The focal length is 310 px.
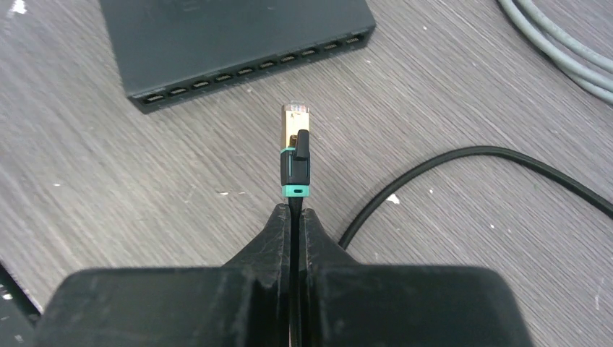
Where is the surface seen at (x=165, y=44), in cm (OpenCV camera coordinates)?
(-8.1, -7.9, 18.4)

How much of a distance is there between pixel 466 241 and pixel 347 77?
0.434 feet

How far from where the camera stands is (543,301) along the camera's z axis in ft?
0.628

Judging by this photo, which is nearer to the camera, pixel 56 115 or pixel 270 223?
pixel 270 223

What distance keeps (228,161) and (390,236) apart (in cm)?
11.1

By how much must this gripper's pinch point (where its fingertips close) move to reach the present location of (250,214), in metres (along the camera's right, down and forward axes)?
(-0.029, 0.004, 0.041)

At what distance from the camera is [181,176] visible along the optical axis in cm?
19.2

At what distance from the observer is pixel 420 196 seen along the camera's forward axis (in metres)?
0.200

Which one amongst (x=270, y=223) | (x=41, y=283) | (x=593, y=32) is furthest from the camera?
(x=593, y=32)

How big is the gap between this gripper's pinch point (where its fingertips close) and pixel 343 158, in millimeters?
67

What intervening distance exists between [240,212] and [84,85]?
0.432 ft

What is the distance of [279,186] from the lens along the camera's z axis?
195 mm

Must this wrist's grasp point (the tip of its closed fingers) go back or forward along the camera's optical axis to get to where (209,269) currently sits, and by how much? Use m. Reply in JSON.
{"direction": "back", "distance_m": 0.114}

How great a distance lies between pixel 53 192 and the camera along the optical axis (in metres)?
0.184

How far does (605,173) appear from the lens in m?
0.213

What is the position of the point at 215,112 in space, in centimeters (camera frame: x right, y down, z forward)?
(-5.6, -4.2, 20.3)

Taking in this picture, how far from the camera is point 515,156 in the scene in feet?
0.682

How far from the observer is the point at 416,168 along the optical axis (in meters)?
0.201

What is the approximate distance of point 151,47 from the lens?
183 mm

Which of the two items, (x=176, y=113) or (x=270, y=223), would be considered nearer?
(x=270, y=223)

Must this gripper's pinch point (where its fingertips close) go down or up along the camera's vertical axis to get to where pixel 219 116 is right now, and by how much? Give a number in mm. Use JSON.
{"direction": "up", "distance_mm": 57}

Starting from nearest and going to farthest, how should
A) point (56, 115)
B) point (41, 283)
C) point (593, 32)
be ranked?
point (41, 283)
point (56, 115)
point (593, 32)

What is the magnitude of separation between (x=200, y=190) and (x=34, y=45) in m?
0.149

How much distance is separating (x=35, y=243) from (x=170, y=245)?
76 mm

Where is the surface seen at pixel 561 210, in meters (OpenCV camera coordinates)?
(0.172, 0.022, 0.205)

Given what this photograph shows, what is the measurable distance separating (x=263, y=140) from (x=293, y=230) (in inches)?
3.78
